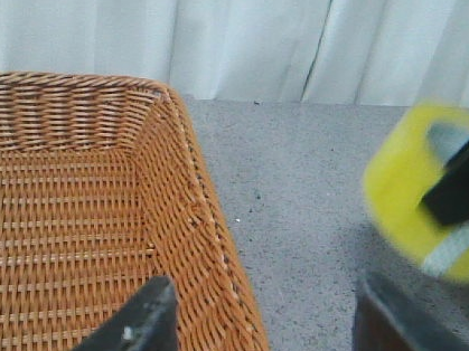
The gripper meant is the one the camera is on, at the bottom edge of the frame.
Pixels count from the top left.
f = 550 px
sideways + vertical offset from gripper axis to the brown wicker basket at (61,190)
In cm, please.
left 15.3 centimeters, down 8.4 centimeters
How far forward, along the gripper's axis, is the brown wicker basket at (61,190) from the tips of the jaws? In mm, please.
around 303 millimeters
